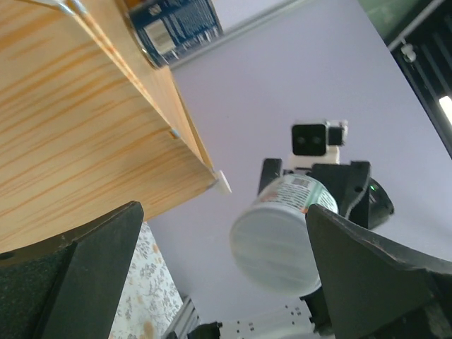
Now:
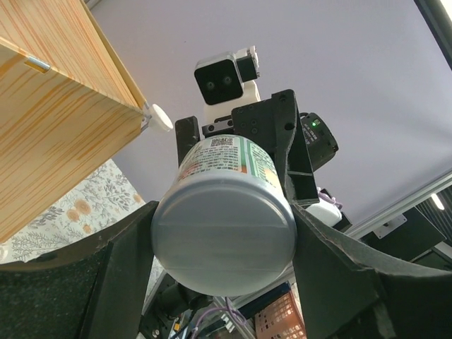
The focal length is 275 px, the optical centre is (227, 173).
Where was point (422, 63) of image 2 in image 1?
[437, 173]
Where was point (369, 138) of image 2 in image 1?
[385, 232]
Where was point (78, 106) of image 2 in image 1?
[177, 164]
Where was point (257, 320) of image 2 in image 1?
out of view
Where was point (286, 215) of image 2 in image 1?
moved
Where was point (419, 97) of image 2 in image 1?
[434, 203]
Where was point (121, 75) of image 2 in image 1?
[196, 143]
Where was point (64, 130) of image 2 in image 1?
[157, 179]
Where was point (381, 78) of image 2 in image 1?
[399, 179]
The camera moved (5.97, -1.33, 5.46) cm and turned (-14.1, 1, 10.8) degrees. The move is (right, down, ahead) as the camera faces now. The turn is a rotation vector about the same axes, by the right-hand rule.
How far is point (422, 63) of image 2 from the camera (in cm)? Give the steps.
In image 1: (437, 173)
Lens distortion: small
Without the rotation = (437, 173) rotated by (14.1, -1, -10.8) degrees = (429, 64)
Parallax in x = 429 - 422 = 7 px, too small to triangulate
Depth by eye: about 76.2 cm
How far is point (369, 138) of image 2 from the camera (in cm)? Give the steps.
In image 1: (385, 232)
Lens distortion: small
Without the rotation = (385, 232) rotated by (14.1, -1, -10.8) degrees = (379, 134)
Parallax in x = 379 - 369 = 10 px
Pixels from centre = 379 - 227 = 152 px
Depth = (focal length * move right - pixels from centre * move ahead) / parallax = (275 * 5.97 - 152 * 5.46) / 10 = (1641.75 - 829.92) / 10 = 811.83 / 10 = 81.2 cm
